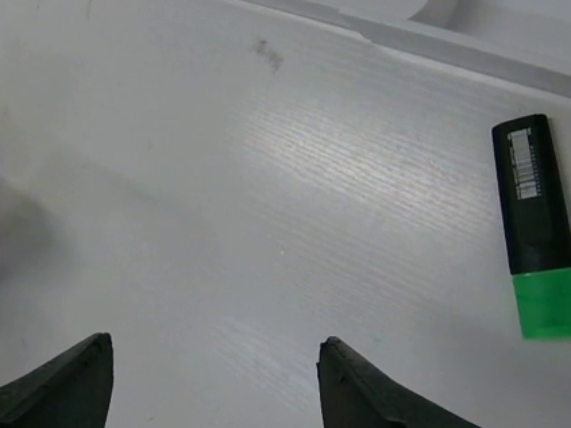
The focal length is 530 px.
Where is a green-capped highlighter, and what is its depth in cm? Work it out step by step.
Position in the image: (541, 258)
Endpoints: (517, 119), (556, 338)
Span in the image = √((556 − 517)² + (338 − 119)²) = 222 px
Actual span ≈ 10.4 cm
Depth = focal length × actual span ÷ span in the image = 530 × 10.4 ÷ 222 = 24.8 cm
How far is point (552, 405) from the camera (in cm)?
25.7
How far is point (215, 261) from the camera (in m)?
0.36
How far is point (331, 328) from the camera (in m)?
0.32
